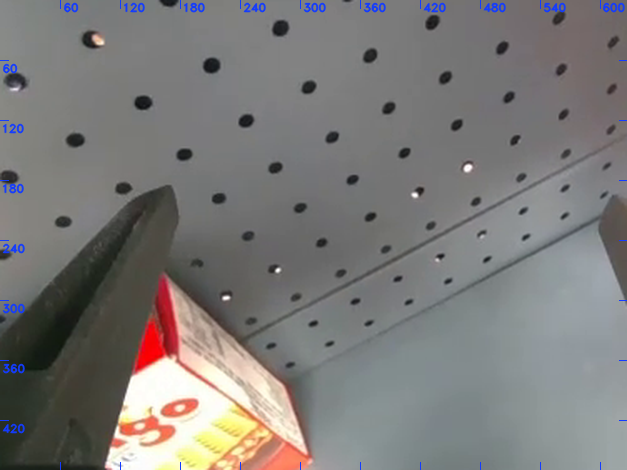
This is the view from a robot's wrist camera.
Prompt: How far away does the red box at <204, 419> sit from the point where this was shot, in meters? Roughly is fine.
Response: roughly 0.22 m

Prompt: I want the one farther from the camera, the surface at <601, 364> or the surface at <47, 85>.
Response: the surface at <601, 364>

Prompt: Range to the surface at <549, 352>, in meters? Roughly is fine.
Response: roughly 0.27 m

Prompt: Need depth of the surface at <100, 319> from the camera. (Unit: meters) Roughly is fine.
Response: roughly 0.09 m

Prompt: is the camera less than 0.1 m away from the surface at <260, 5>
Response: no

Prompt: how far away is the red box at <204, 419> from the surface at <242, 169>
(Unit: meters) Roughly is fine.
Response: roughly 0.10 m

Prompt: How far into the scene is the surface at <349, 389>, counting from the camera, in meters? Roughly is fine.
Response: roughly 0.30 m

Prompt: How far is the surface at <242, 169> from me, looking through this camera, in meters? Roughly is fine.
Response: roughly 0.21 m

